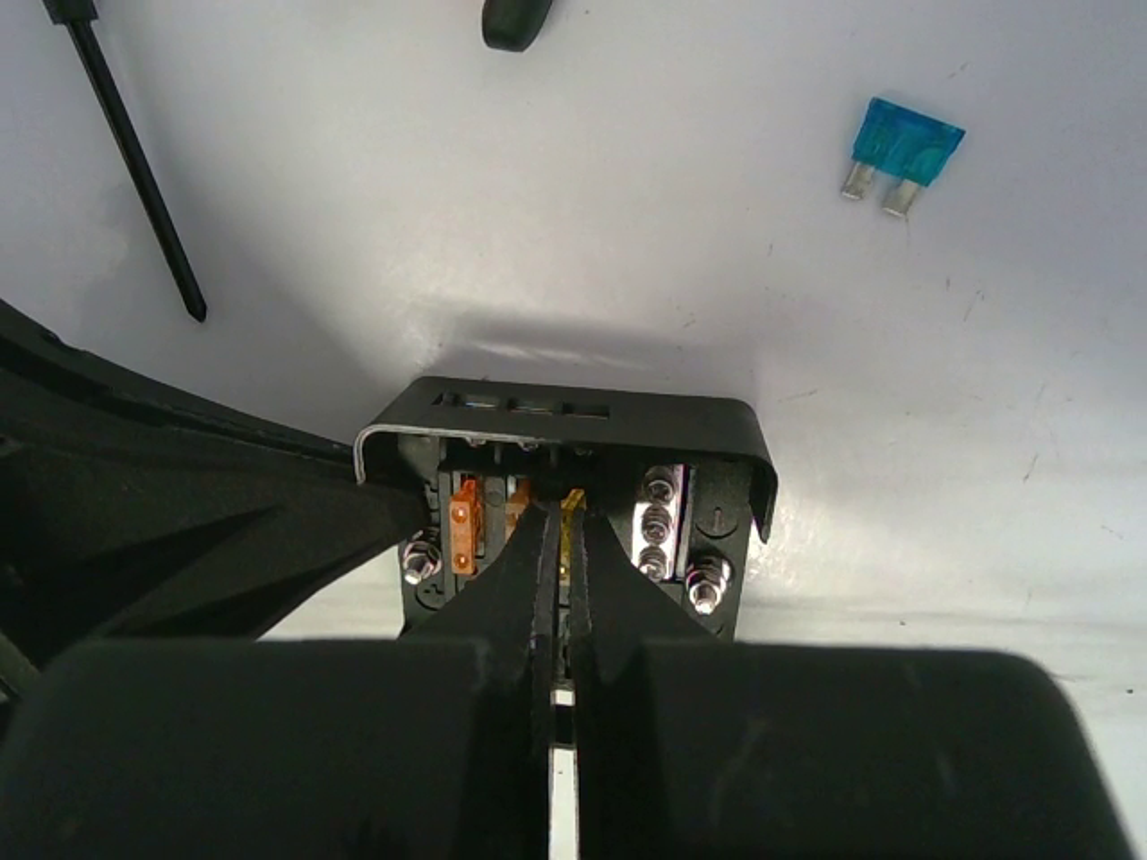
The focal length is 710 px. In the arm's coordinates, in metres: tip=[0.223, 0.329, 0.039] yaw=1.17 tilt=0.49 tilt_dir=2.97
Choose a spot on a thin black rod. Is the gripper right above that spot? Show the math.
Thin black rod: pixel (85, 43)
Spot straight below the gripper: (572, 455)
Offset right in the picture ≈ -0.099 m
Offset up in the picture ≈ 0.094 m
Picture right, in the arm's axes = (cos(yaw), sin(yaw)) = (cos(1.17), sin(1.17)) = (0.390, 0.921)
Picture up, in the arm's axes = (-sin(yaw), cos(yaw)) = (-0.921, 0.390)
Move = offset right · picture right + offset up · picture up = -0.099 · (0.390, 0.921) + 0.094 · (-0.921, 0.390) = (-0.125, -0.055) m
Target = tip + move = (0.223, 0.329) + (-0.125, -0.055) = (0.098, 0.274) m
Length of the move = √((-0.125)² + (-0.055)²) = 0.137 m
Lined up (within 0.02 m)? 0.137 ≥ 0.02, so no
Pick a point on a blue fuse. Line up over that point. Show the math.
Blue fuse: pixel (905, 144)
Spot straight below the gripper: (572, 455)
Offset right in the picture ≈ 0.068 m
Offset up in the picture ≈ 0.073 m
Picture right, in the arm's axes = (cos(yaw), sin(yaw)) = (cos(1.17), sin(1.17)) = (0.390, 0.921)
Picture up, in the arm's axes = (-sin(yaw), cos(yaw)) = (-0.921, 0.390)
Move = offset right · picture right + offset up · picture up = 0.068 · (0.390, 0.921) + 0.073 · (-0.921, 0.390) = (-0.041, 0.091) m
Target = tip + move = (0.223, 0.329) + (-0.041, 0.091) = (0.182, 0.420) m
Length of the move = √((-0.041)² + 0.091²) = 0.100 m
Lined up before moving (within 0.02 m)? 0.100 ≥ 0.02, so no
